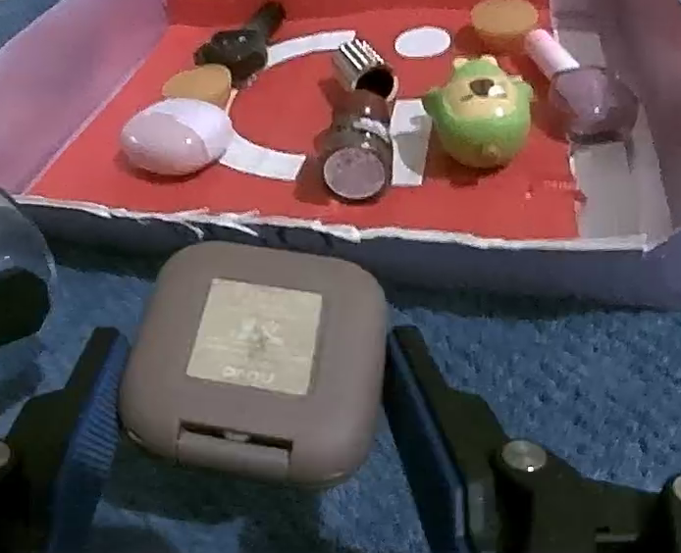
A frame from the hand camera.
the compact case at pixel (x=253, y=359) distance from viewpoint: 11 centimetres
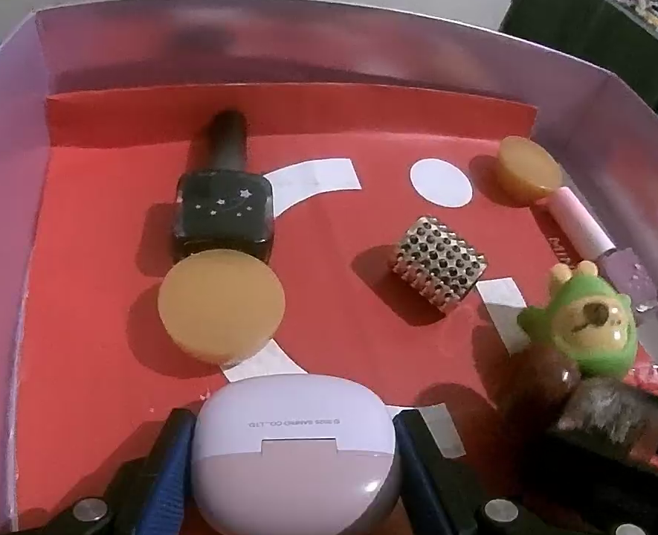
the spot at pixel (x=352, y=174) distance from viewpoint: 20 centimetres
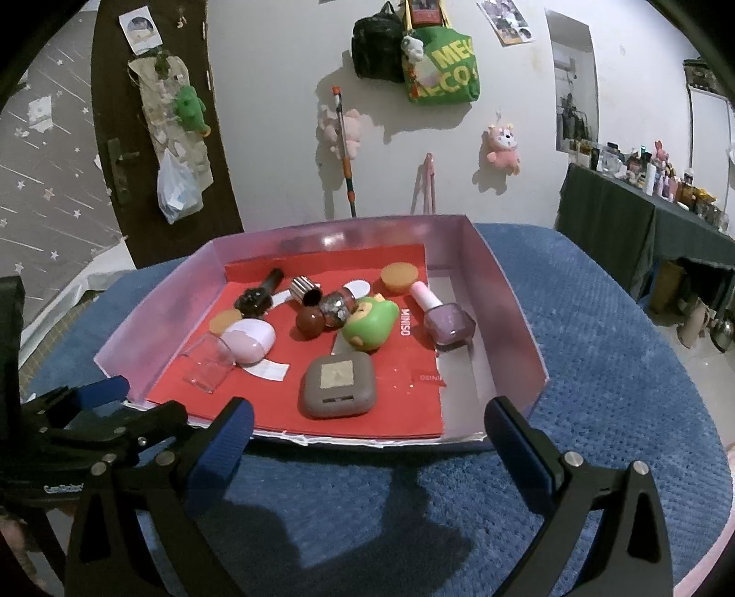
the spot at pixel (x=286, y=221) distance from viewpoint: 146 centimetres
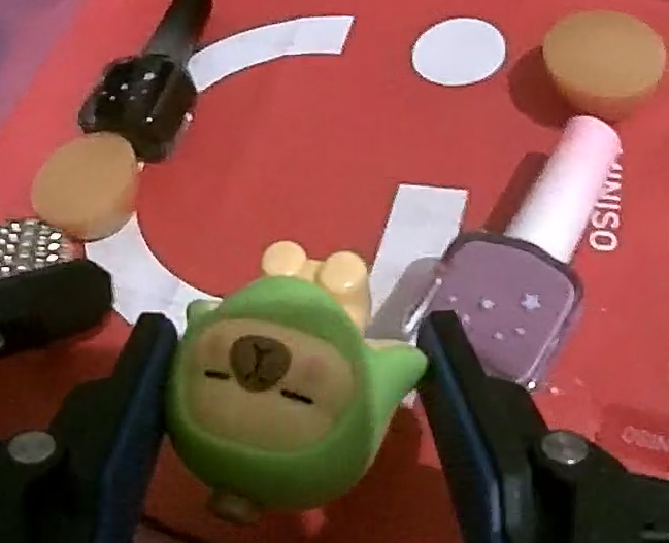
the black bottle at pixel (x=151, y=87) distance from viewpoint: 20 centimetres
